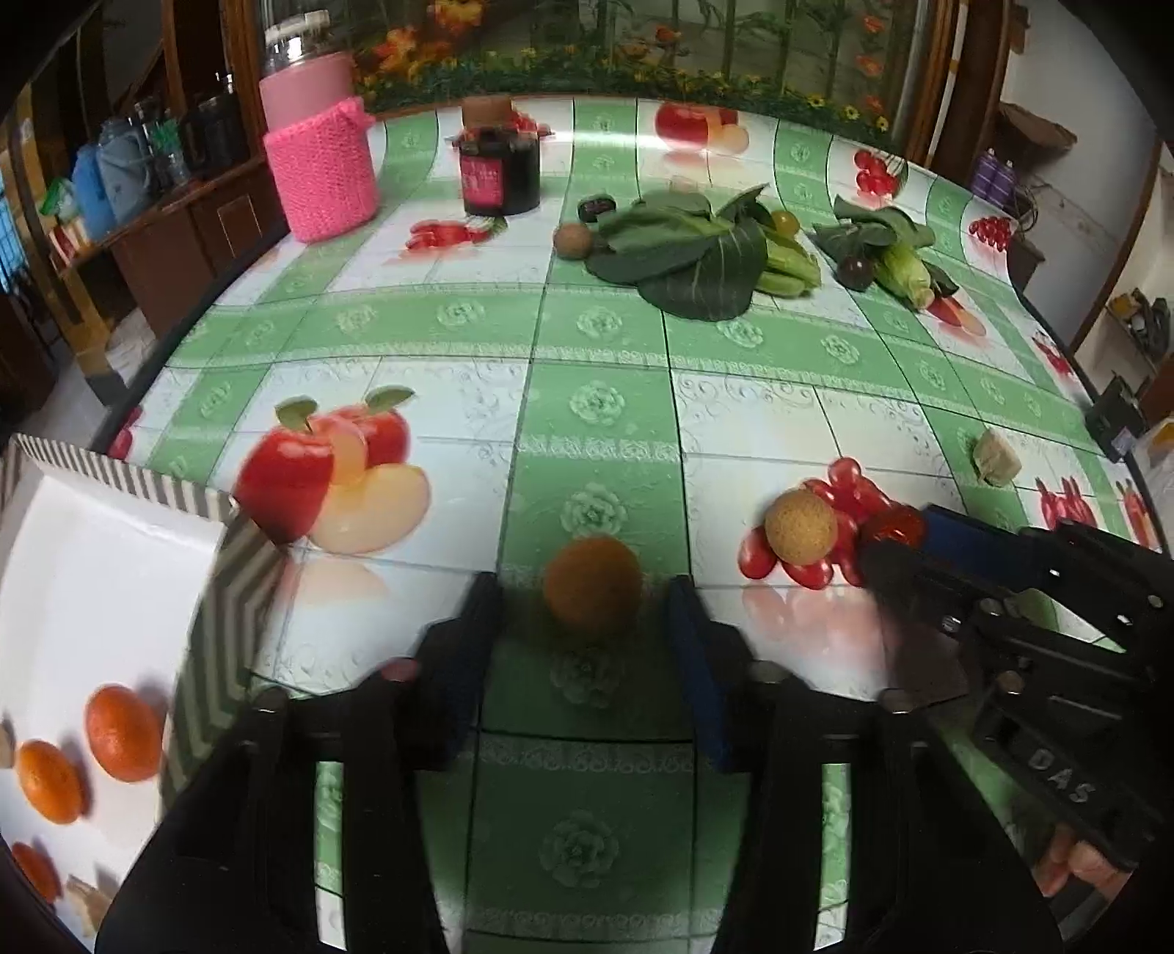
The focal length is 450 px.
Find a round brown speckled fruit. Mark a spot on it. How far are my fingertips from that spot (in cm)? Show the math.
Where the fingertips would meet: pixel (581, 597), depth: about 13.1 cm
Round brown speckled fruit: pixel (593, 581), depth: about 11.0 cm
Ahead = object depth - fingertip depth = 11.0 - 13.1 = -2.1 cm
Right of the fingertips: about 0.3 cm
Down from the fingertips: about -1.0 cm
Straight-line distance = sqrt(ahead^2 + right^2 + down^2) = sqrt((-2.1)^2 + 0.3^2 + (-1.0)^2) = 2.3 cm
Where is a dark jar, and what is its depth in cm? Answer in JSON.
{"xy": [499, 157], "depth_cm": 24.0}
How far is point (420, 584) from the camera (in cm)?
12.9
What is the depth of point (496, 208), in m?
0.271
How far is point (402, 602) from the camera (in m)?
0.125
